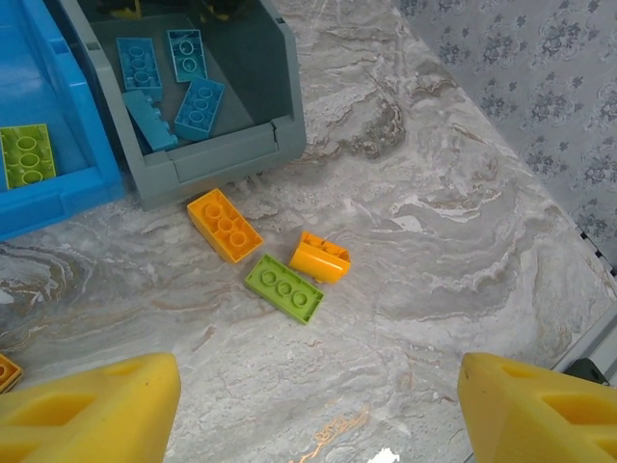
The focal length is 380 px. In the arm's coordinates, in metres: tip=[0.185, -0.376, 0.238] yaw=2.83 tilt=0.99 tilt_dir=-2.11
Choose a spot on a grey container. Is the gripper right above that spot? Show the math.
Grey container: pixel (222, 159)
Where the gripper would land: (221, 416)
Gap right in the picture ≈ -0.028 m
Gap up in the picture ≈ 0.187 m
Picture right, in the arm's axes = (cos(yaw), sin(yaw)) = (cos(2.83), sin(2.83)) = (-0.952, 0.307)
Picture up, in the arm's axes = (-sin(yaw), cos(yaw)) = (-0.307, -0.952)
Move = gap right * picture right + gap up * picture up = -0.028 * (-0.952, 0.307) + 0.187 * (-0.307, -0.952) = (-0.031, -0.187) m
Goal = tip + move = (0.185, -0.376) + (-0.031, -0.187) = (0.154, -0.563) m
Length of the move = sqrt((-0.031)^2 + (-0.187)^2) = 0.190 m
Lined up (within 0.02 m)? 0.190 >= 0.02, so no
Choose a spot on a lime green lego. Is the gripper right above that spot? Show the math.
Lime green lego: pixel (283, 287)
Where the gripper would land: (221, 416)
Gap right in the picture ≈ 0.040 m
Gap up in the picture ≈ 0.100 m
Picture right, in the arm's axes = (cos(yaw), sin(yaw)) = (cos(2.83), sin(2.83)) = (-0.952, 0.307)
Picture up, in the arm's axes = (-sin(yaw), cos(yaw)) = (-0.307, -0.952)
Move = gap right * picture right + gap up * picture up = 0.040 * (-0.952, 0.307) + 0.100 * (-0.307, -0.952) = (-0.069, -0.083) m
Goal = tip + move = (0.185, -0.376) + (-0.069, -0.083) = (0.116, -0.459) m
Length of the move = sqrt((-0.069)^2 + (-0.083)^2) = 0.108 m
Lined up (within 0.02 m)? 0.108 >= 0.02, so no
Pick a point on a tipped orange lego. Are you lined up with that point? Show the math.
Tipped orange lego: pixel (320, 257)
Where the gripper would land: (221, 416)
Gap right in the picture ≈ 0.064 m
Gap up in the picture ≈ 0.120 m
Picture right, in the arm's axes = (cos(yaw), sin(yaw)) = (cos(2.83), sin(2.83)) = (-0.952, 0.307)
Picture up, in the arm's axes = (-sin(yaw), cos(yaw)) = (-0.307, -0.952)
Move = gap right * picture right + gap up * picture up = 0.064 * (-0.952, 0.307) + 0.120 * (-0.307, -0.952) = (-0.098, -0.095) m
Goal = tip + move = (0.185, -0.376) + (-0.098, -0.095) = (0.087, -0.471) m
Length of the move = sqrt((-0.098)^2 + (-0.095)^2) = 0.136 m
Lined up (within 0.02 m)? 0.136 >= 0.02, so no
